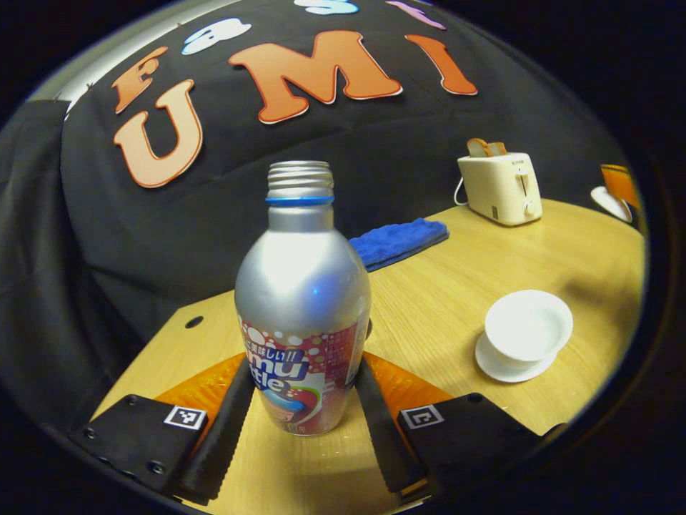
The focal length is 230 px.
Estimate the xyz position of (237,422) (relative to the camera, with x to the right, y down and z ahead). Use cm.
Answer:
(-4.2, 8.5, 6.9)

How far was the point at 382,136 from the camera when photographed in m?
0.46

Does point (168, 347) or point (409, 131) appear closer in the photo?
point (168, 347)

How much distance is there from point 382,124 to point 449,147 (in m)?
0.21

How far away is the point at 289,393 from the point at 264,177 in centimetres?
47.1

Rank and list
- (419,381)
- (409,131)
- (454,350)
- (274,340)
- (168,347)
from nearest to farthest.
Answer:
(274,340)
(419,381)
(454,350)
(168,347)
(409,131)

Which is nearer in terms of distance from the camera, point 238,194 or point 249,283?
point 249,283

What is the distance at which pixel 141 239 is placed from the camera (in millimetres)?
429

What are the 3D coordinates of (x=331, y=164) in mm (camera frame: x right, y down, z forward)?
(-18, -229, 459)

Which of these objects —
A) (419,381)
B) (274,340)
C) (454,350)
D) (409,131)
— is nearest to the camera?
(274,340)

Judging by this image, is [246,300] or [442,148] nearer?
[246,300]

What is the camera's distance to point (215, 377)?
0.294 feet

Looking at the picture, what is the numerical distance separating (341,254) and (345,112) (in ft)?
1.59

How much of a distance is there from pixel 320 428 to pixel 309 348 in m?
0.10

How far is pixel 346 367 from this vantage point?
93mm

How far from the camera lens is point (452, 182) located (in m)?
0.56

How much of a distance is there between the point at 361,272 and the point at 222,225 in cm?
48.6

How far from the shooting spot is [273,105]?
369 millimetres

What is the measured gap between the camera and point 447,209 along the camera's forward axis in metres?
0.59

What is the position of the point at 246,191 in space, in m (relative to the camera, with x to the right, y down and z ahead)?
(-0.206, -0.168, 0.452)

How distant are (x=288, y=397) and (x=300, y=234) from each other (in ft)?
0.29

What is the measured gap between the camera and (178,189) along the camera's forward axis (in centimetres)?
40.7

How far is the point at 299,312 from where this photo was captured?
7.3 cm
